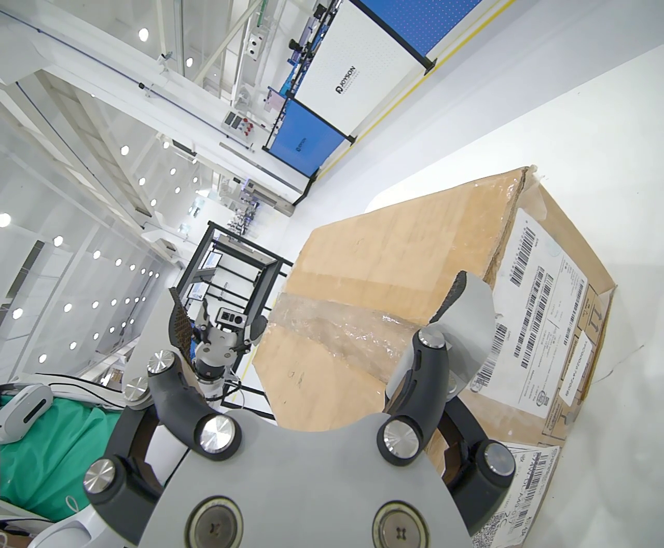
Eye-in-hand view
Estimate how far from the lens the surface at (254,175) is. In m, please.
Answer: About 4.50 m.
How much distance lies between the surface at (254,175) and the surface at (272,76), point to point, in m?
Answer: Around 1.77 m.
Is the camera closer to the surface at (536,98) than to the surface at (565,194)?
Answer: no
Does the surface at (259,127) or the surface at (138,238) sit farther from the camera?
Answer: That would be the surface at (138,238).
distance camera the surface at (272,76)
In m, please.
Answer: Maybe 4.27 m.
